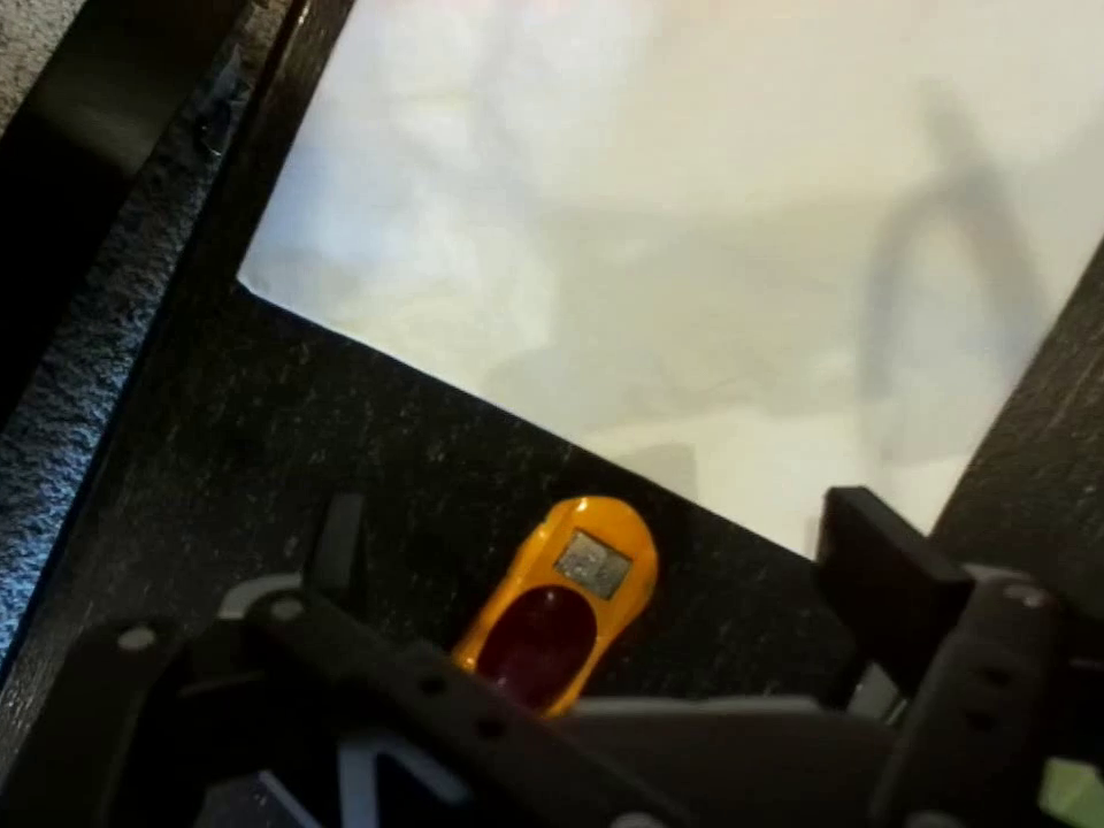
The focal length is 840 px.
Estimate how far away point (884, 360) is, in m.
0.19
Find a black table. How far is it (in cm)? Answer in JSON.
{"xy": [248, 449], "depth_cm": 19.3}
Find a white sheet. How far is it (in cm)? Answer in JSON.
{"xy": [675, 289], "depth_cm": 18.5}
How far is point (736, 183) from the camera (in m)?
0.18
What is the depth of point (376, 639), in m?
0.10
